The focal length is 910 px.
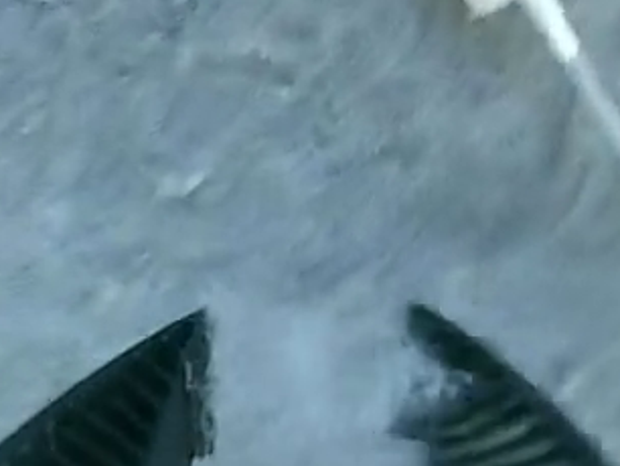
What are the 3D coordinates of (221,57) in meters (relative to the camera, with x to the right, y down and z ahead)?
(-0.018, -0.037, 0.190)

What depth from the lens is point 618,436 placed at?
22.0 cm

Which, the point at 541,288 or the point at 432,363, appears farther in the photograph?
the point at 541,288

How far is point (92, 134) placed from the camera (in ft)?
0.623

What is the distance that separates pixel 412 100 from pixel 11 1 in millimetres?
86

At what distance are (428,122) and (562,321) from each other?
5.5 centimetres

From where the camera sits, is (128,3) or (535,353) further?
(535,353)

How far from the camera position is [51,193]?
0.192m

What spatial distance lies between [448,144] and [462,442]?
3.91 inches

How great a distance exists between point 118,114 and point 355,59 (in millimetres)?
51

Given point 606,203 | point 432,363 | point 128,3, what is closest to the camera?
point 432,363

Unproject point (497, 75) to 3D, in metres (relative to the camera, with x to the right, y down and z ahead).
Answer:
(0.040, -0.033, 0.197)

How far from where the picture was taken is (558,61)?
19.8 cm

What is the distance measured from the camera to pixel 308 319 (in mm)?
205

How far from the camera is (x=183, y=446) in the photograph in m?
0.118

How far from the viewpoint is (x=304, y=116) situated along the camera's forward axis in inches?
7.65

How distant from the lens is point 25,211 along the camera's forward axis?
0.630 feet

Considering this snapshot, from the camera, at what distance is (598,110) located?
201 millimetres

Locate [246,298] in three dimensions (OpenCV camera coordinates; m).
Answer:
(-0.014, 0.015, 0.202)

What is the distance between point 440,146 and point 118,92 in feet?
0.229

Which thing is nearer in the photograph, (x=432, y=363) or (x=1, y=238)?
(x=432, y=363)

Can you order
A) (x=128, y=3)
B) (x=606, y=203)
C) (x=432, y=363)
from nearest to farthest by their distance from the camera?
(x=432, y=363), (x=128, y=3), (x=606, y=203)

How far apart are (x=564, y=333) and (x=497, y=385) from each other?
0.100 m
